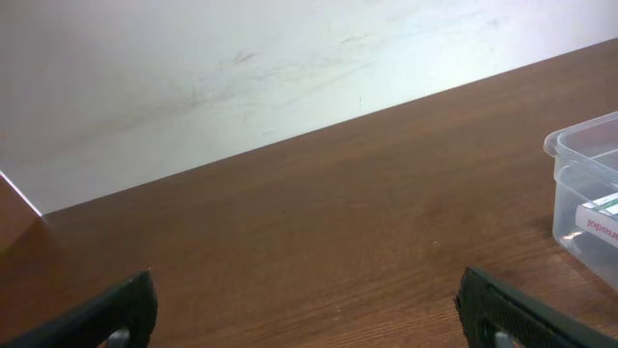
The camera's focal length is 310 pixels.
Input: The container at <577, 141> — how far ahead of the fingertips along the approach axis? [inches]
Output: Ignoring sideways offset, the container at <577, 141> is ahead of the fingertips along the approach axis by 6.2 inches.
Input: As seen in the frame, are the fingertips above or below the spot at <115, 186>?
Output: In the frame, the fingertips are below the spot at <115, 186>.
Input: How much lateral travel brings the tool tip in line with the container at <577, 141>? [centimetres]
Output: The arm's lateral step to align the jaws with the container at <577, 141> is 20.9 centimetres right.
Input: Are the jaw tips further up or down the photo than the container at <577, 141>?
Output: In the photo, the jaw tips appear further down.
